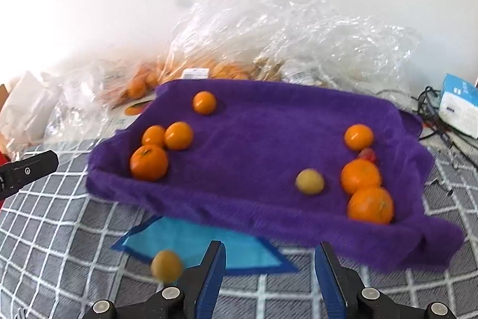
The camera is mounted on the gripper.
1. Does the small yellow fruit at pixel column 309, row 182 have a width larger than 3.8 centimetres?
No
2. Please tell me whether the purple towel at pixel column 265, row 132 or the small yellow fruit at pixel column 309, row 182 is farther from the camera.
I'd go with the purple towel.
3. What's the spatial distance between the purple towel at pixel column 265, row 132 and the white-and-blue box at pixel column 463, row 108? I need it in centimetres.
Somewhere around 33.4 centimetres.
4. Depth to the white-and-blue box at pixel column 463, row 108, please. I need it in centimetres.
It's roughly 28.9 centimetres from the lens.
